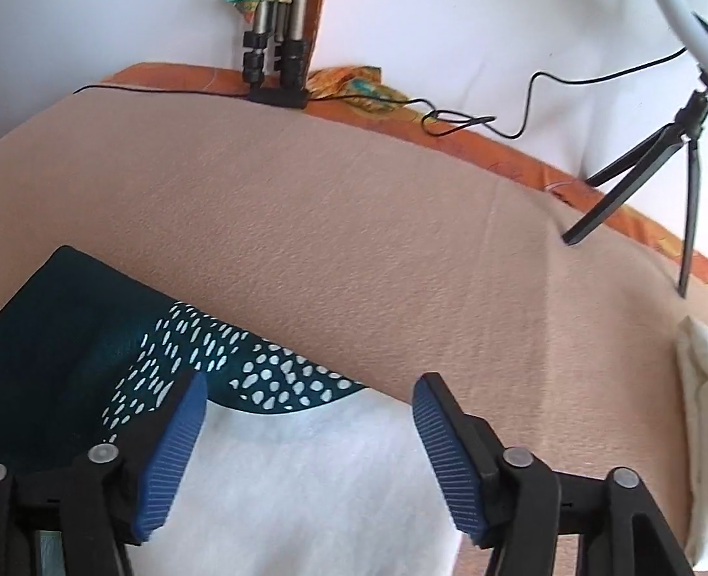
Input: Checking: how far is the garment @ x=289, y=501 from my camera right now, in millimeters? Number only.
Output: 160
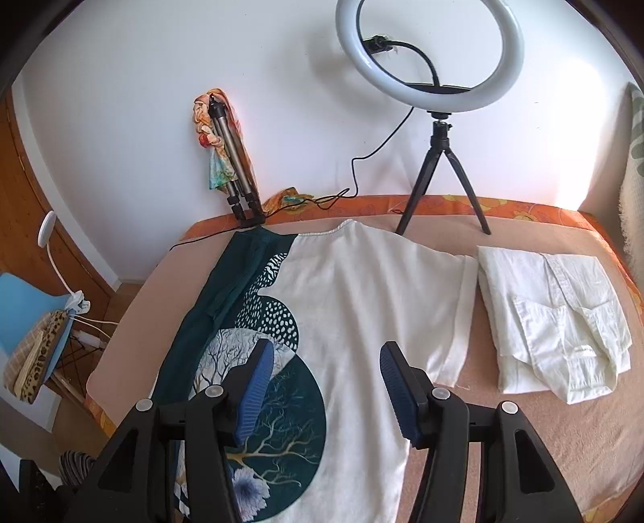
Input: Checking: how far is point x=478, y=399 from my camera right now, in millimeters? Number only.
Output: 202
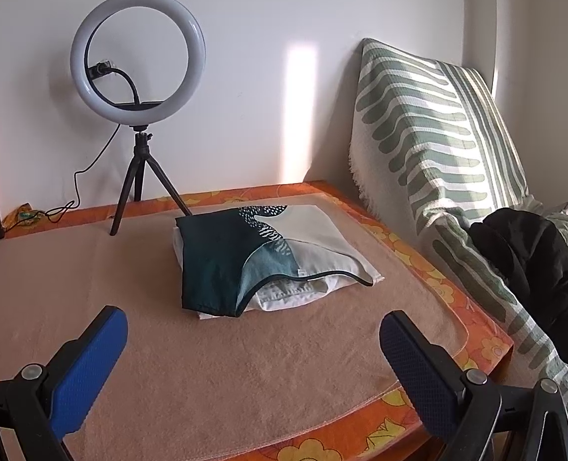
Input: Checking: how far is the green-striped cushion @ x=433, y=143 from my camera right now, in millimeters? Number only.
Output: 641
